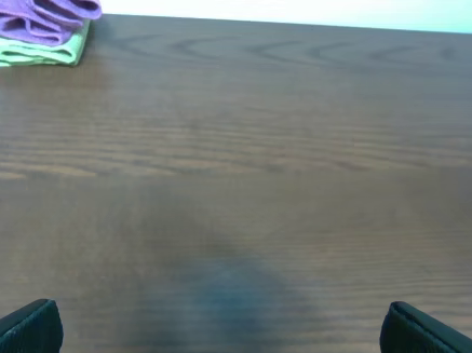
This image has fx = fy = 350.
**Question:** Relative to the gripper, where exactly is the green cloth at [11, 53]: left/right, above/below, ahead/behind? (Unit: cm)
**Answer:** Left: 24.6 centimetres, up: 4.2 centimetres, forward: 37.3 centimetres

